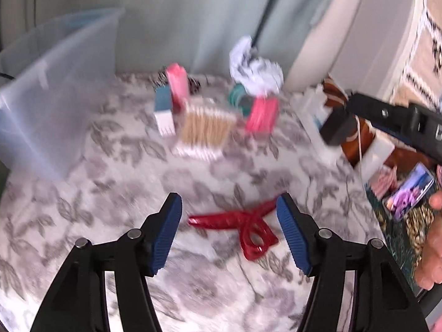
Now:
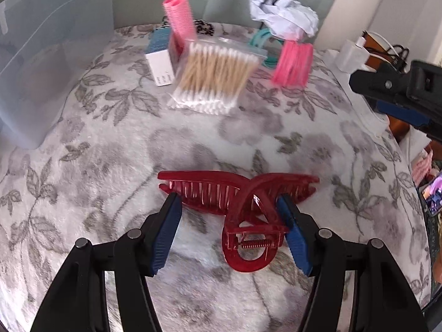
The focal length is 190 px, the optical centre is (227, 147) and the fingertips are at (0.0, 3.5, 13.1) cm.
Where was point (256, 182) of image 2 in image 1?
[238, 206]
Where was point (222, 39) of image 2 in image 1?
[209, 99]
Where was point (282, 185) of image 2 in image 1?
[255, 207]
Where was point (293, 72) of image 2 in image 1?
[262, 122]
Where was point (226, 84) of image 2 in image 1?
[214, 138]
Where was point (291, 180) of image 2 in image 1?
[261, 204]
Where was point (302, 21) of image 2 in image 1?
[270, 82]
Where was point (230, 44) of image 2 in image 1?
[215, 104]
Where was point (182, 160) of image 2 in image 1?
[187, 193]
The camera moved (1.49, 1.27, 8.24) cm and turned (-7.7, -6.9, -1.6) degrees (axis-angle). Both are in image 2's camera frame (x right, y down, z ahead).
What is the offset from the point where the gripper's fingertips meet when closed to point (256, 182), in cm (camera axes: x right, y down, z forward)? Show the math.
Same point in image 1: (238, 206)
Lens distortion: small
Without the rotation = (238, 206) rotated by (7.7, 6.9, 1.6) degrees = (259, 180)
Shift in x = 259 − 256 = 3 px, too small to triangulate
Depth by eye ≈ 11.5 cm
Right of the camera = (x − centre x) × depth / focal length = (256 − 227) × 11.5 / 190 = 1.8 cm
Down from the camera = (y − centre y) × depth / focal length = (182 − 147) × 11.5 / 190 = 2.1 cm
From the fingertips = (right, down, depth) − fingertips = (1.8, 2.1, 11.5) − (0.0, 3.5, 13.1) = (1.8, -1.4, -1.6) cm
Between the fingers? maybe
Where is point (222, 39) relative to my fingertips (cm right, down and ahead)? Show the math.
Same point in image 1: (209, 99)
Lens distortion: too large to triangulate
Depth by eye ≈ 18.7 cm
Right of the camera ≈ -0.5 cm
Down from the camera ≈ -12.0 cm
From the fingertips = (right, down, depth) − fingertips = (-0.5, -12.0, 18.7) − (0.0, 3.5, 13.1) = (-0.5, -15.5, 5.6) cm
Between the fingers? no
